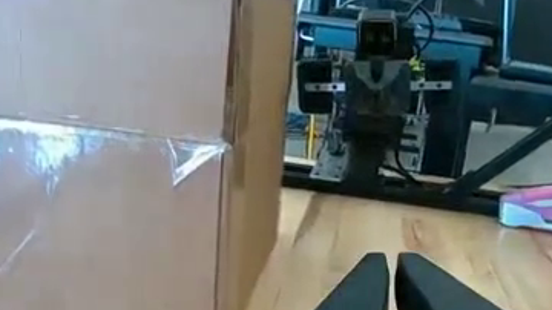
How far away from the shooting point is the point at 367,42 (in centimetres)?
59.4

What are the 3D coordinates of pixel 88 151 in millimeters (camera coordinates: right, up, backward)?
(-118, 2, -338)

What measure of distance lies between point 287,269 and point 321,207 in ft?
0.615

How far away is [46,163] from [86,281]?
86 mm

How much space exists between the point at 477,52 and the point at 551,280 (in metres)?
0.955

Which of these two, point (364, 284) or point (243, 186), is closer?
point (364, 284)

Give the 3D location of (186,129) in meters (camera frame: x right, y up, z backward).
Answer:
(-0.054, 0.015, -0.318)

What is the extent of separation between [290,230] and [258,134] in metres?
0.234

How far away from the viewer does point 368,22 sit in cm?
58.9

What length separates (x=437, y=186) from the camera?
78.7 cm

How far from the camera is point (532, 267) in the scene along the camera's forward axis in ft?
1.749

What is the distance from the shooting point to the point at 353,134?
0.744 meters

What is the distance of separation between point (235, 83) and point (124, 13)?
74 mm

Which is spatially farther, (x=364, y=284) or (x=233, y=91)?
(x=233, y=91)

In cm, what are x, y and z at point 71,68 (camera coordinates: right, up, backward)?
(-12.3, 5.2, -32.8)

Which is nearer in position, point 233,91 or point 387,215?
point 233,91

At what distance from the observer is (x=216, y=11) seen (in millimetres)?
302

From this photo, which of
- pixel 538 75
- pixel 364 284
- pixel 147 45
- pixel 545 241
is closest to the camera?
pixel 364 284

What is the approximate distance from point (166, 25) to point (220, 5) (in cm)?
3.4

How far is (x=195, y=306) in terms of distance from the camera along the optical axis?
0.348 metres

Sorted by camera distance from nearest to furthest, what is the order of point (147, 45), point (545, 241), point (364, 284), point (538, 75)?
point (364, 284)
point (147, 45)
point (545, 241)
point (538, 75)

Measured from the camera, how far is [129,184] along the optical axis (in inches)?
13.23

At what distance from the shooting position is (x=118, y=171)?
1.102 ft
